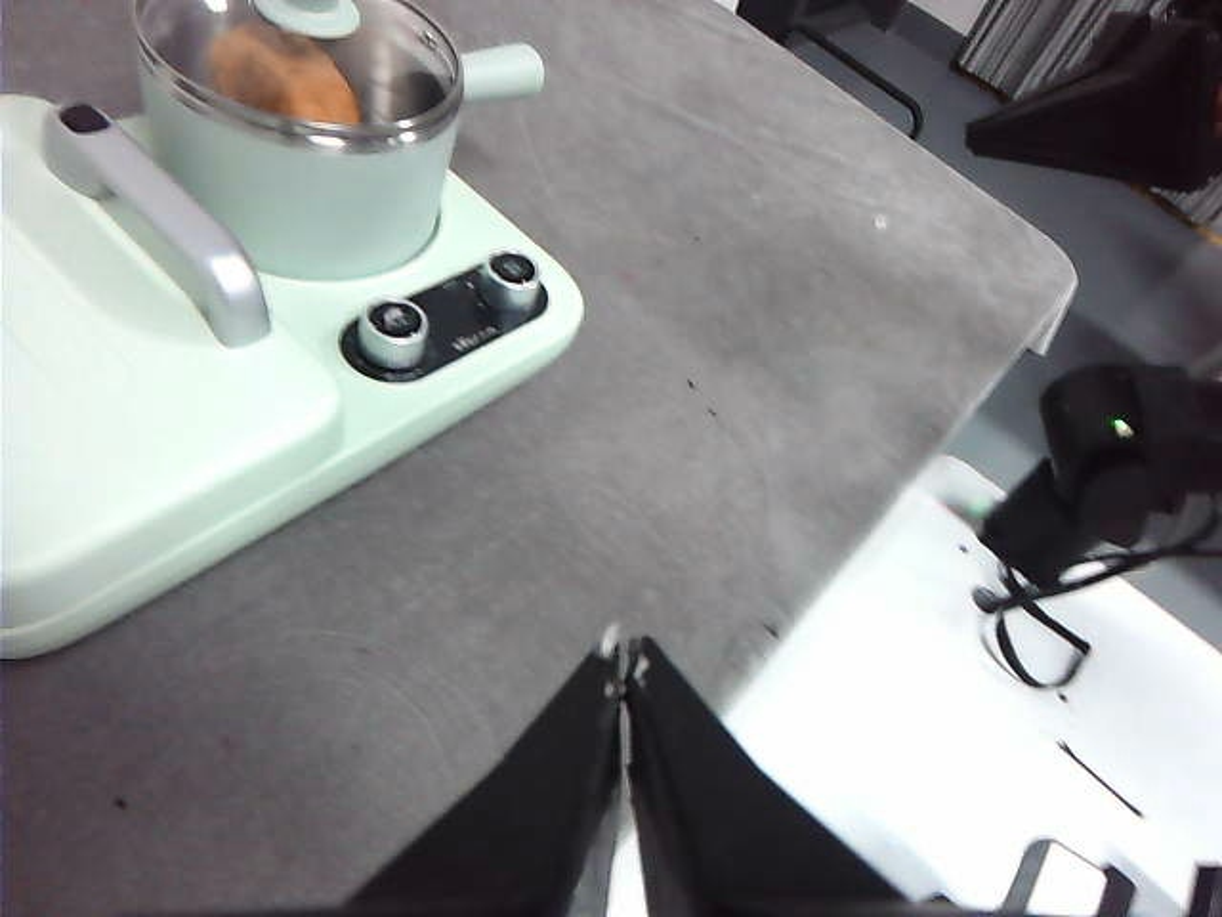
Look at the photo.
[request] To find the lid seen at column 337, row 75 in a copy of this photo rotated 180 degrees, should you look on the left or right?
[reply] Right.
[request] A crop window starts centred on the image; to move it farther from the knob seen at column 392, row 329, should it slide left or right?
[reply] Right.
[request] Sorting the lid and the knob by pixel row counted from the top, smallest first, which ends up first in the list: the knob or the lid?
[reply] The lid.
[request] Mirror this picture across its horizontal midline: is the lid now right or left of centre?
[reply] Left.
